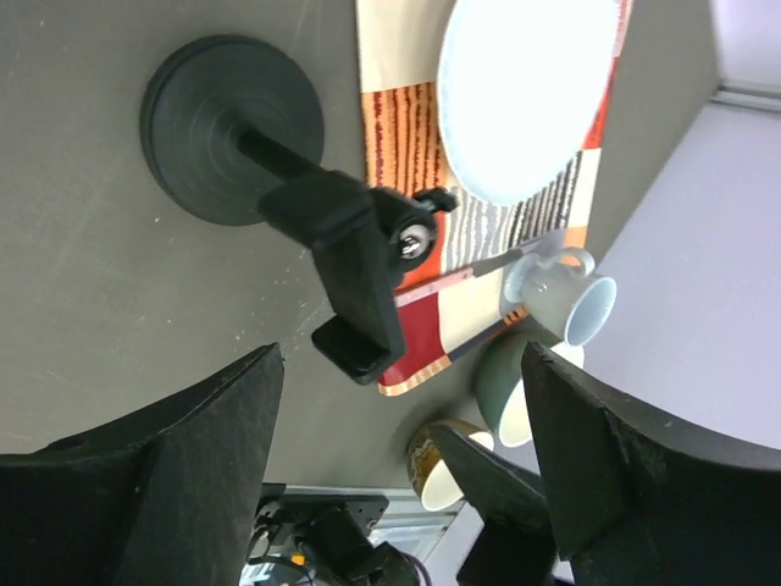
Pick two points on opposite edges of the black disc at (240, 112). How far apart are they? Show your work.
Real span ~ 10.8 cm
Endpoints: (164, 190), (291, 61)
Span in pixels = sqrt((291 - 164)**2 + (190 - 61)**2) = 181 px
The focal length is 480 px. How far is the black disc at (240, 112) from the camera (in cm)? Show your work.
Distance = focal length * real span / span in pixels = 480 * 10.8 / 181 = 28.6 cm
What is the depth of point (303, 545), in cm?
50.2
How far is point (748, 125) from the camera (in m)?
0.68
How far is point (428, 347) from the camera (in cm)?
49.9
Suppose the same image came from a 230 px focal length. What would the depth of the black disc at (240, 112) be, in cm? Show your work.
Distance = focal length * real span / span in pixels = 230 * 10.8 / 181 = 13.7 cm
